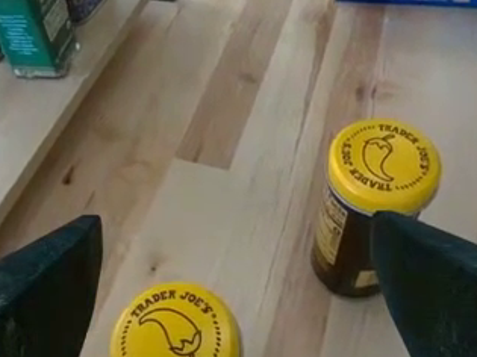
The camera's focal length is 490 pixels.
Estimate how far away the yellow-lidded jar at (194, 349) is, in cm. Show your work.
Actual size ≈ 4.8 cm
Endpoints: (109, 349), (241, 349)
Size in the image = 241 - 109 = 132 px
Distance from the camera = focal length * actual size / size in the image = 490 * 4.8 / 132 = 17.8 cm
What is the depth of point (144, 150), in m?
0.38
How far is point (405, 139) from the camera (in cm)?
22.6
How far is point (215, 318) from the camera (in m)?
0.18
